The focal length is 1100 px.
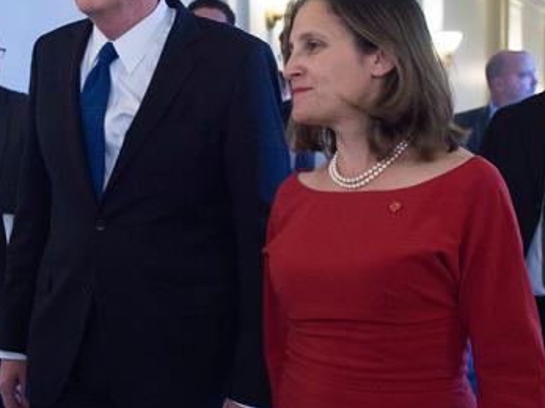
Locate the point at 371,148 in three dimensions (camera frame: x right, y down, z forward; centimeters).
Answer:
(15, -9, 175)

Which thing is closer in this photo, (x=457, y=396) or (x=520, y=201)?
(x=457, y=396)

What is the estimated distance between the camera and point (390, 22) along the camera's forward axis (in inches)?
68.3

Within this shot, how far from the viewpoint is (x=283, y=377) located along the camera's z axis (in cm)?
179

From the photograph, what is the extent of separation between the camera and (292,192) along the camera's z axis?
5.95 feet

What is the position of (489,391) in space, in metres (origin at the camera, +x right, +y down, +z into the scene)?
(0.31, 0.27, 1.61)

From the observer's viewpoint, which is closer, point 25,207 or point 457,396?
point 457,396

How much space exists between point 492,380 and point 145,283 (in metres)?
0.66

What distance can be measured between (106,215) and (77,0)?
1.38 ft

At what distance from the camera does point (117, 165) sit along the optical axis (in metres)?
1.99

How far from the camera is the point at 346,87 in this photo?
1745 millimetres

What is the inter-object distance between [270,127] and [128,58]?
31cm

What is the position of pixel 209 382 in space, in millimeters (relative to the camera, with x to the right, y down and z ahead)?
(-115, 327, 2020)

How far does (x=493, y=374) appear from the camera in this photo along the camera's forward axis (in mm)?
1607

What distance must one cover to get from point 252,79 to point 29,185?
0.54 metres

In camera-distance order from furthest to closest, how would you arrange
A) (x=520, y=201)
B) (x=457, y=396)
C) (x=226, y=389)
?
1. (x=520, y=201)
2. (x=226, y=389)
3. (x=457, y=396)

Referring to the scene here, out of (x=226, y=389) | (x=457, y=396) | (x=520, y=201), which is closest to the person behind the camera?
(x=457, y=396)

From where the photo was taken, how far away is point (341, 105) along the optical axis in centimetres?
176

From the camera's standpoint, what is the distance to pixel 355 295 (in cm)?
164

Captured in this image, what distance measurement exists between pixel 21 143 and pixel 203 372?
222cm

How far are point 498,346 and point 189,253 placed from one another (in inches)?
24.6

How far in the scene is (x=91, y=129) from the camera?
6.81 ft

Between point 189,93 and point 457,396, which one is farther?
point 189,93
